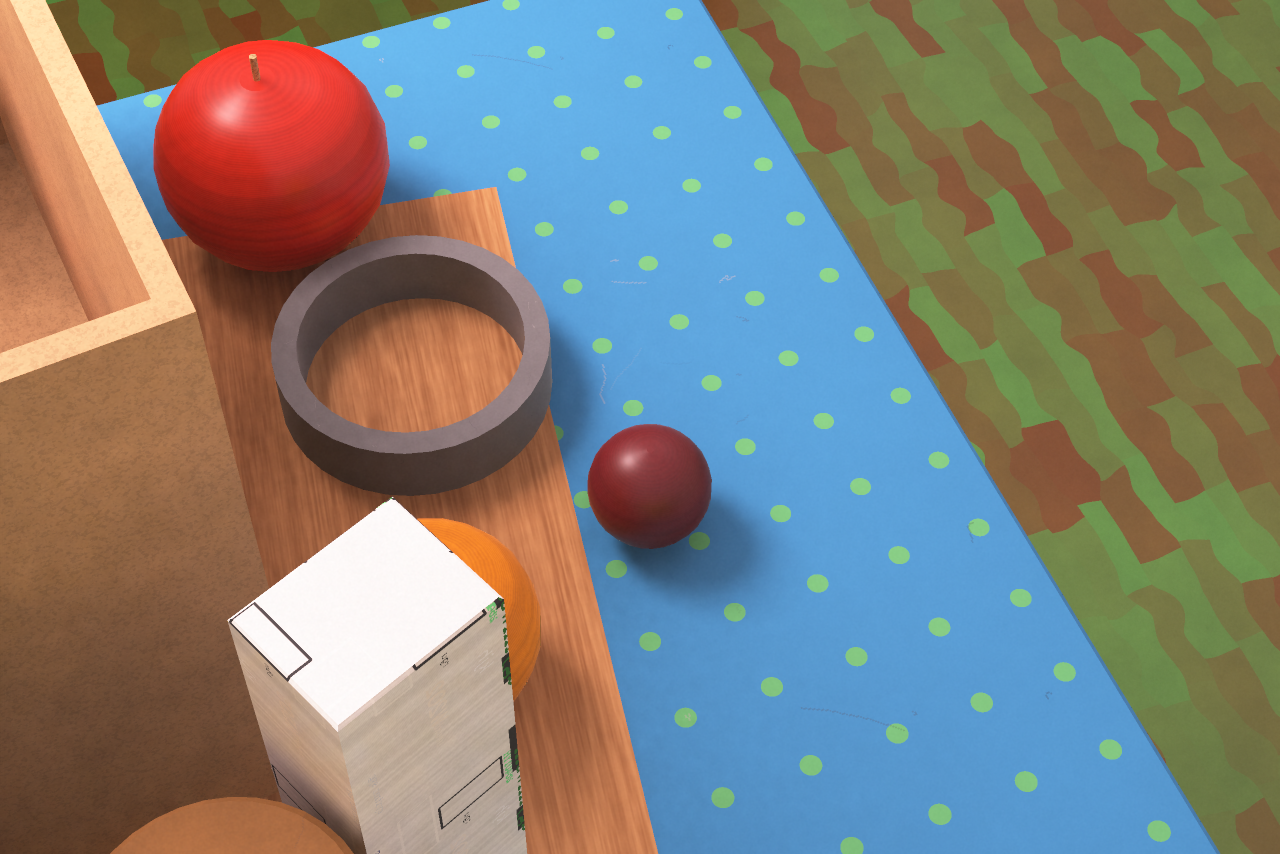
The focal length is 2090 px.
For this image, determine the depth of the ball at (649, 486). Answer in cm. 64.9
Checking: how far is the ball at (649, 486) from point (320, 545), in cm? 11.2
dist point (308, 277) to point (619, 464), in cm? 13.8
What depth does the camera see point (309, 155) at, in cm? 69.4
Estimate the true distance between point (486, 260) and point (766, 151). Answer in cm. 12.7
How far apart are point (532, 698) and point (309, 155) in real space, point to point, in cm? 19.6
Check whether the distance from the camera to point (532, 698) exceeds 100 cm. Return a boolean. false
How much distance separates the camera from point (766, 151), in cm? 78.3
